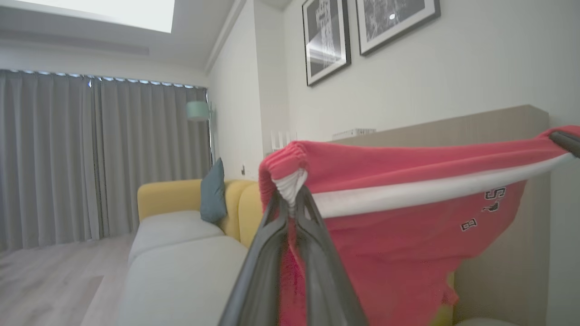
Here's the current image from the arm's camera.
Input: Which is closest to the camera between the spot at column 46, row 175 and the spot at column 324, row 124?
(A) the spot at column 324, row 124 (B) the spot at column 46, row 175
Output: A
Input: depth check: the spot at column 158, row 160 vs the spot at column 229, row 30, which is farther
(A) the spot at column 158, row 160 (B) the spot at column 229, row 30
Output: A
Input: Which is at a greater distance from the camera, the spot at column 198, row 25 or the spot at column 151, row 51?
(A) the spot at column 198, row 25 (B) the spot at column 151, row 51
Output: B
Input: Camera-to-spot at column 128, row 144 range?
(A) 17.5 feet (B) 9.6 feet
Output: B
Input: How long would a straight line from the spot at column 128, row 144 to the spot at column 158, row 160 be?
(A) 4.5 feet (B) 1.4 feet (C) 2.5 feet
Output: B
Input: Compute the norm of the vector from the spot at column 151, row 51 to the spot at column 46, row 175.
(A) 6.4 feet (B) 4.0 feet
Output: A
